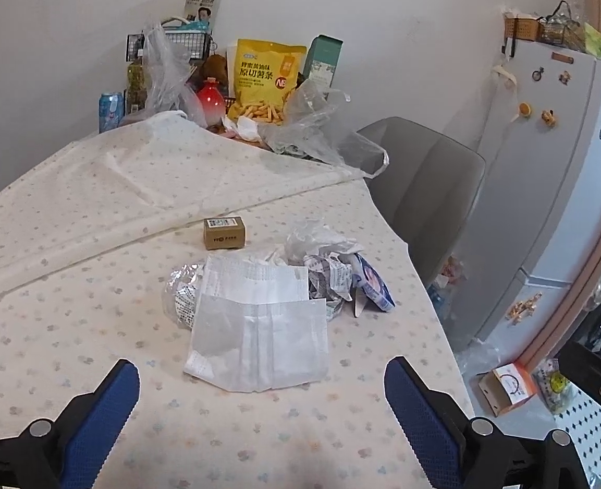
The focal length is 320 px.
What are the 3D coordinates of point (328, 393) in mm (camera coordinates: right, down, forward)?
(26, 120, 241)

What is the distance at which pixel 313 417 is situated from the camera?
0.219m

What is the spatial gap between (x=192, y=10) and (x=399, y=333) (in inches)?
42.21

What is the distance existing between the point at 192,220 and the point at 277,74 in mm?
628

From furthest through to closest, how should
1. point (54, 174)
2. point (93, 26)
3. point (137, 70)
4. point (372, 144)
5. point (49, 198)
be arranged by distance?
point (93, 26) > point (137, 70) > point (372, 144) > point (54, 174) > point (49, 198)

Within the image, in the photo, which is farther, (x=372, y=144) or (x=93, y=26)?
(x=93, y=26)

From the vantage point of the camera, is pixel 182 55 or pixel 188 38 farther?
pixel 188 38

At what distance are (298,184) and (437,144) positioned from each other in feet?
1.792

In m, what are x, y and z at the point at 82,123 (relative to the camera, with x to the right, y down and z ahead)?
(-0.824, -0.499, 0.972)

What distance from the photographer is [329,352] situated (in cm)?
28.1

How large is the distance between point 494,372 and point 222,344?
1.426 metres

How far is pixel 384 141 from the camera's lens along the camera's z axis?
939mm

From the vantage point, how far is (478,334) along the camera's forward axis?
1134mm

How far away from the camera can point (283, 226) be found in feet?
1.490

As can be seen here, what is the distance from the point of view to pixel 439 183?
812mm

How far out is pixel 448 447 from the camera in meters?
0.064

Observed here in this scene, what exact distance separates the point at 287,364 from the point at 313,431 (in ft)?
0.185

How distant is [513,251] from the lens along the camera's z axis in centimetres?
101.7

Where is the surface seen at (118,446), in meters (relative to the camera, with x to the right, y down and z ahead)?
(-0.118, 0.133, 0.155)

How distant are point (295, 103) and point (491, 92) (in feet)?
3.457

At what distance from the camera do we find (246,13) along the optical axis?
2.919 ft

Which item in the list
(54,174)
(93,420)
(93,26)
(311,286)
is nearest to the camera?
(93,420)
